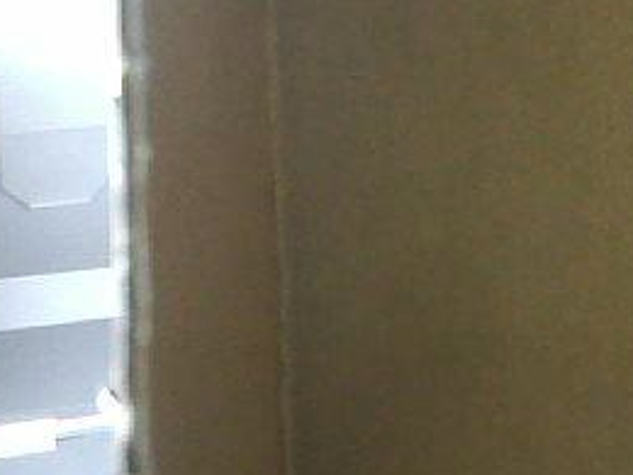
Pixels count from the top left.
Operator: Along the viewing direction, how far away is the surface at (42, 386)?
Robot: about 523.5 centimeters
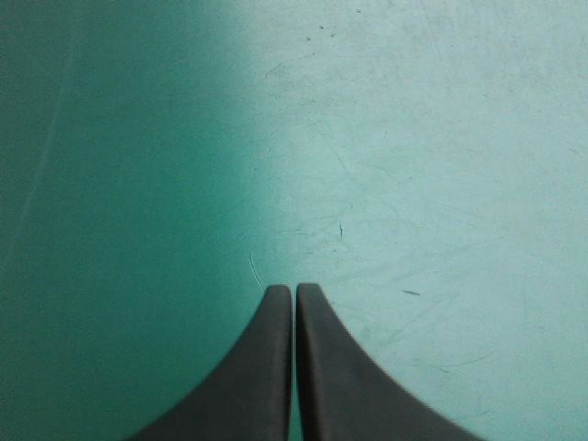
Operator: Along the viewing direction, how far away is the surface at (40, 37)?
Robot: about 32.0 centimeters
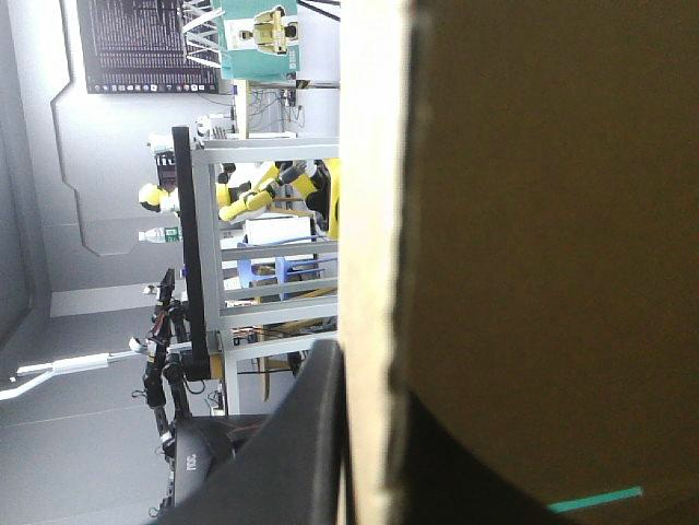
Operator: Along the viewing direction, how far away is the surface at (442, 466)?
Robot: about 7.1 centimeters
